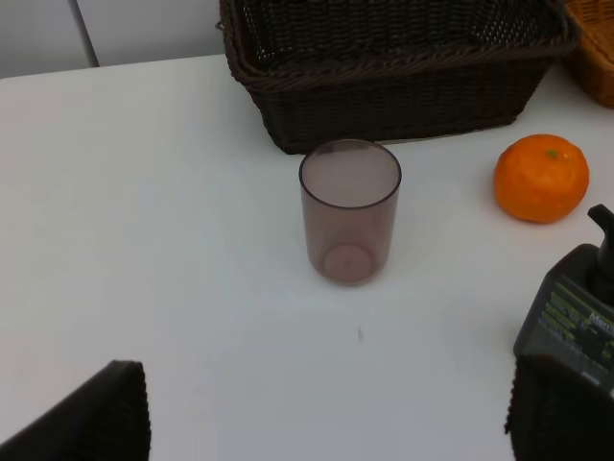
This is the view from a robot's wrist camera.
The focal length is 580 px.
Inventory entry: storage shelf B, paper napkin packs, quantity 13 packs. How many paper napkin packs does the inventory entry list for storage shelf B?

13 packs

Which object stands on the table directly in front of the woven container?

A translucent pinkish cup stands in front of it.

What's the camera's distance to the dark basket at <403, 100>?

approximately 51.0 cm

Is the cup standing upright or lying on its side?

Standing upright

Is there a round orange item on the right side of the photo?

Yes, there is a round orange item on the right side.

